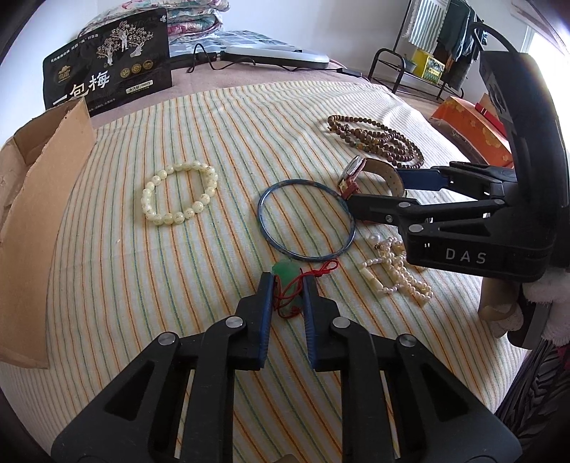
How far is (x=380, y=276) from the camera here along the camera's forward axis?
0.14 meters

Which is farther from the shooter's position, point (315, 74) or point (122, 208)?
point (315, 74)

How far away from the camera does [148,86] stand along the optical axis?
0.25 m

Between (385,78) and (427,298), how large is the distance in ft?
8.01

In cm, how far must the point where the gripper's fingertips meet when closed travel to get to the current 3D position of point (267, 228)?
3.7

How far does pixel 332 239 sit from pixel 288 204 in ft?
0.13

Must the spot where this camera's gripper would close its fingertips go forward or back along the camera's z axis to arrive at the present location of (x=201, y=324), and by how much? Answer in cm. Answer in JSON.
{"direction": "back", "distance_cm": 2.8}

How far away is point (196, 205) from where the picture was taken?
140 mm

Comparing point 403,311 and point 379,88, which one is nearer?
point 403,311

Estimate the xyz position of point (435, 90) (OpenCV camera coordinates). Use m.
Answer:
(1.962, -1.767, 1.971)

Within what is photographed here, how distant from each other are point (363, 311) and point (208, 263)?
98 millimetres

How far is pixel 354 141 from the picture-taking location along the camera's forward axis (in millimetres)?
224

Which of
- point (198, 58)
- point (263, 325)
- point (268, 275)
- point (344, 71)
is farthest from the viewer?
point (344, 71)

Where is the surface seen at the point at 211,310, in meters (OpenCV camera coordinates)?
(-0.040, 0.046, 0.108)

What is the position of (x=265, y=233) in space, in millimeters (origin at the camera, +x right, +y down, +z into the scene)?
(-13, 5, 139)

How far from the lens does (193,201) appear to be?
0.480ft

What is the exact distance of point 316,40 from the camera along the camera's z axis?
130.9cm

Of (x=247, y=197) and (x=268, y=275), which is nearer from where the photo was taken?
(x=268, y=275)

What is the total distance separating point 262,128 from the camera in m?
0.21

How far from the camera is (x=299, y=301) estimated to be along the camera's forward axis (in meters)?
0.12

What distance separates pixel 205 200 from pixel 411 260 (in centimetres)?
13.2

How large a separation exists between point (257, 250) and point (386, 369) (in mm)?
98

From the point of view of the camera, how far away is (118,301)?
9.7 centimetres

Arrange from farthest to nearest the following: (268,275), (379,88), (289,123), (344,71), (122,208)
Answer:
(344,71) → (379,88) → (289,123) → (122,208) → (268,275)

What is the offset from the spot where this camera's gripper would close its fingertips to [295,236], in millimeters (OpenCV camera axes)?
(7, -27, 13)

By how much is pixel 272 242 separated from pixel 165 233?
0.07 m

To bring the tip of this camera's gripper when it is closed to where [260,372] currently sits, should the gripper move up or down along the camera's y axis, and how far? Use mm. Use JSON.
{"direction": "down", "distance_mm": 40}
